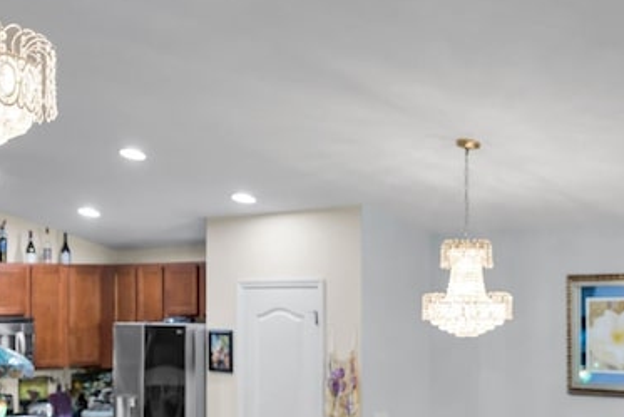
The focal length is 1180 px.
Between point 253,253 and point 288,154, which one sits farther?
point 253,253

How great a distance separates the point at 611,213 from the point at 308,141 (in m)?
1.99

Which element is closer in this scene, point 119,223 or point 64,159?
point 64,159

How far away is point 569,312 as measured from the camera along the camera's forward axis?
296 inches

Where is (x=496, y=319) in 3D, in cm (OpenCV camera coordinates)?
(91, 55, 595)

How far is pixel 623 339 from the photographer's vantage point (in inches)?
286

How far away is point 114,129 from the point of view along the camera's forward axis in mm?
6600

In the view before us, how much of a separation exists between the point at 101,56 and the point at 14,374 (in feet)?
7.01

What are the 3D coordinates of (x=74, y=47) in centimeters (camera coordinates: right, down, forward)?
(-109, -74, 538)

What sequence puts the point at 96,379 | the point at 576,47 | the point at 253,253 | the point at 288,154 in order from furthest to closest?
the point at 96,379, the point at 253,253, the point at 288,154, the point at 576,47

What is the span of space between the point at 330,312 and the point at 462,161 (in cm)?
178

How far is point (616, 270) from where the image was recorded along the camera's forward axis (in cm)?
731

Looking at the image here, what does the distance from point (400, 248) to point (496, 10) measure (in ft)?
12.3

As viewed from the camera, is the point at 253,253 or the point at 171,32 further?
the point at 253,253

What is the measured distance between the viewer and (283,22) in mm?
4713

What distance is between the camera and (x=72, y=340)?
9.51m

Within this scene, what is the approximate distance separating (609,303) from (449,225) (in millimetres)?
1174

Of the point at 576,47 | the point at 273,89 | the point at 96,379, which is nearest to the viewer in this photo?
the point at 576,47

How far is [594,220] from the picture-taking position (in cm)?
732

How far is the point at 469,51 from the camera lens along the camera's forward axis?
4.75 meters

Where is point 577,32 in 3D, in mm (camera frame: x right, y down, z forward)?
(985, -652, 4427)

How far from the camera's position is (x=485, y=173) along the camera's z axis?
6.54 meters

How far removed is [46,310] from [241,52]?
15.9ft
